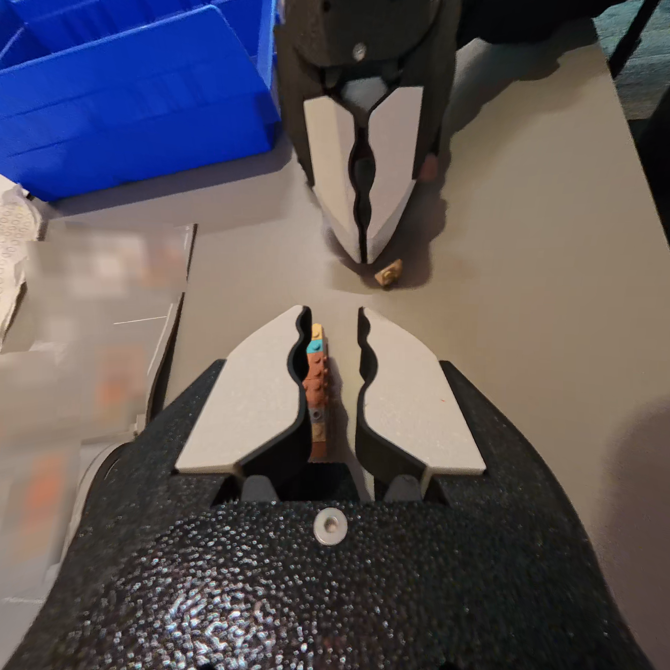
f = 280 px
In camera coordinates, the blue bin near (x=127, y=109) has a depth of 23 centimetres.
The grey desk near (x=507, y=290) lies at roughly 18 centimetres from the camera.
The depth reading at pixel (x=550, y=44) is 26 centimetres.
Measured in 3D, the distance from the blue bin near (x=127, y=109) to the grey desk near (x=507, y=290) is 32 centimetres.
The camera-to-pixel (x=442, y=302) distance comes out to 18 centimetres.
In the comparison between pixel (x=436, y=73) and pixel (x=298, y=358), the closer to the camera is pixel (x=298, y=358).
